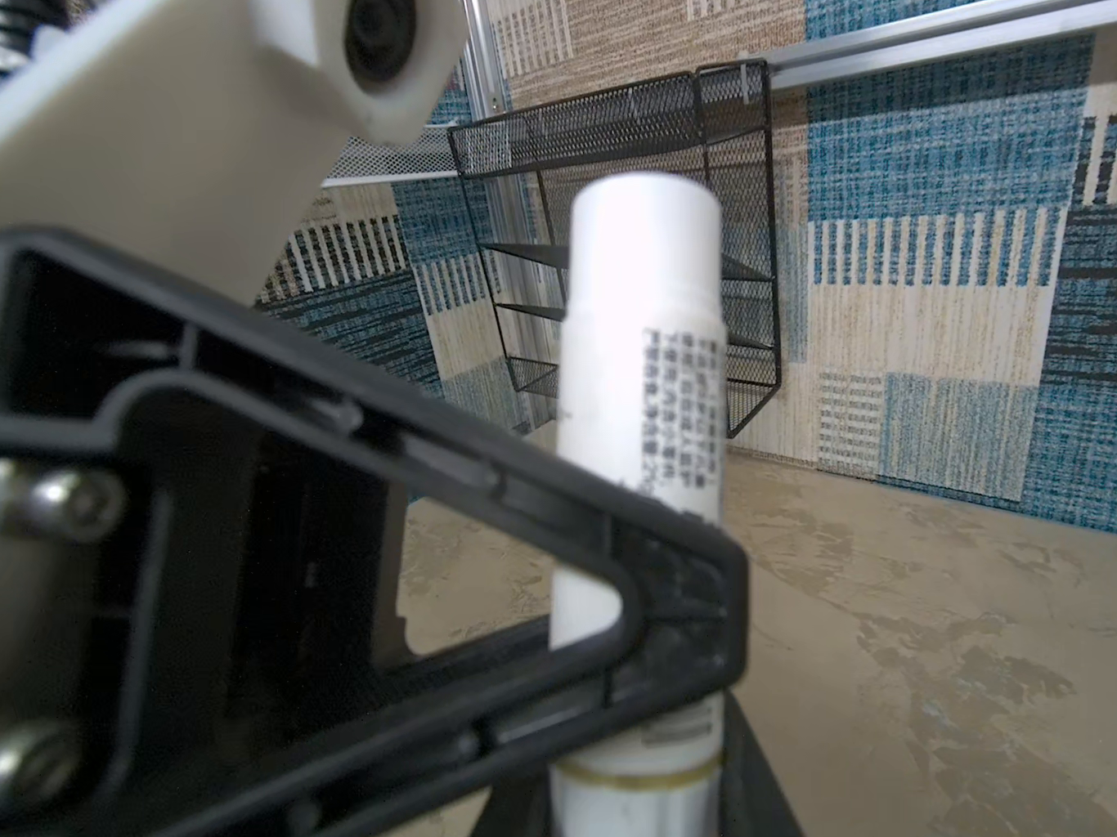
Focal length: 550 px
check: width of the small translucent round cap at (x=643, y=217) < 5.1 centimetres?
=> yes
distance from camera to the small translucent round cap at (x=643, y=217)?
=> about 7.4 centimetres
Depth reading at the white cylindrical tube at (x=643, y=340)?
=> about 7.1 centimetres
